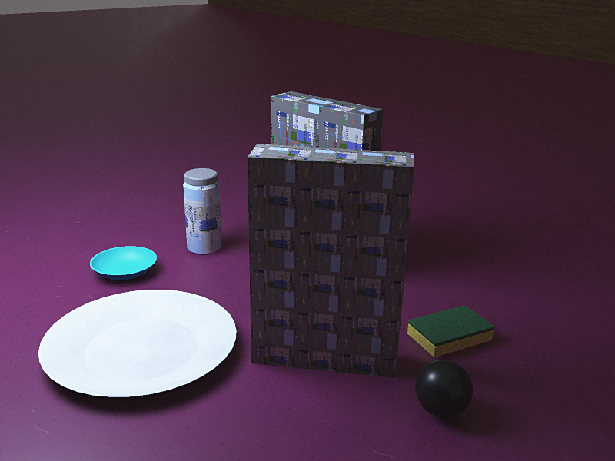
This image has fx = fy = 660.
Query: Say the depth of the jar at x=202, y=211. Answer in millimetres. Format: JSON
Result: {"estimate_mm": 1164}
Query: In the actual world, the ball at x=443, y=389 is how far from the jar at x=202, y=211, in millimetres? Format: JSON
Result: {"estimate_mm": 569}
Query: Estimate how far from the lens the box at x=327, y=257 is. Answer in millimetres. Format: JSON
Result: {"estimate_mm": 819}
Query: depth of the plate at x=137, y=343
Answer in millimetres. Format: JSON
Result: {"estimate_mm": 934}
Query: Looking at this photo, what's the depth of the ball at x=443, y=389, in millimetres? Format: JSON
Result: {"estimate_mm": 770}
Query: the depth at the point at x=203, y=230, in millimetres? Format: JSON
Result: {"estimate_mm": 1179}
